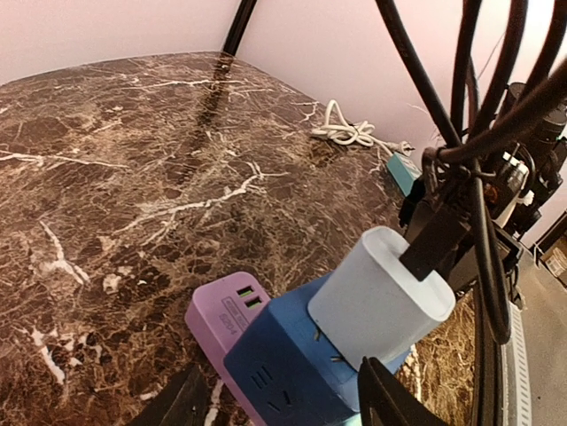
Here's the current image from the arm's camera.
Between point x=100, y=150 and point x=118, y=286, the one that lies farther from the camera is point x=100, y=150.
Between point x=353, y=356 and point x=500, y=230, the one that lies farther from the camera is point x=500, y=230.
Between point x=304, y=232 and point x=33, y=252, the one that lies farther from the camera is point x=304, y=232.
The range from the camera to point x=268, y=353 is 4.7 in.
